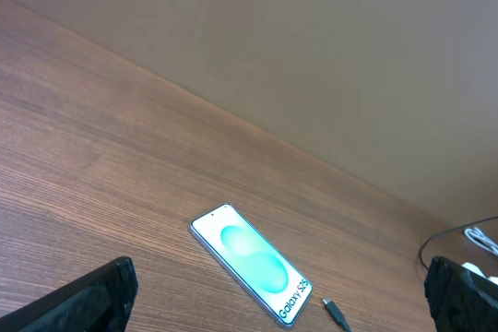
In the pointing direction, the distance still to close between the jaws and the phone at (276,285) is 154 mm.
